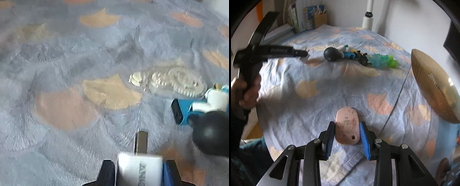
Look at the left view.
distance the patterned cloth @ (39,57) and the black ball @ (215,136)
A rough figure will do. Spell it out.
one hundred eighty-nine millimetres
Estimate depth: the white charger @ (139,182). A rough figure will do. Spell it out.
one hundred seven millimetres
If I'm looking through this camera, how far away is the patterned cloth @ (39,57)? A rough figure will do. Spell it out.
two hundred fourteen millimetres
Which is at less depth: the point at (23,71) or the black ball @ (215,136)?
the black ball @ (215,136)
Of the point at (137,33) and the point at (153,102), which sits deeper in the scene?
the point at (137,33)
